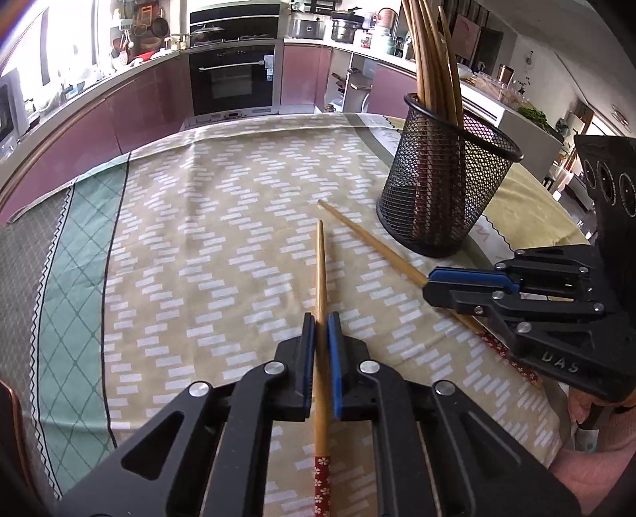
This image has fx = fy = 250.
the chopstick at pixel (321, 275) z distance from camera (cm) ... 14.3
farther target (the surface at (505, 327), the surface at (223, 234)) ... surface at (223, 234)
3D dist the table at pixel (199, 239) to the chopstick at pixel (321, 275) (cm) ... 8.9
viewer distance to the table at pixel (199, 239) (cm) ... 15.7
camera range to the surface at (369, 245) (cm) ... 17.1
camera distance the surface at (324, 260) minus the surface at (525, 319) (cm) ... 7.0
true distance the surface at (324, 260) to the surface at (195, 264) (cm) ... 8.4
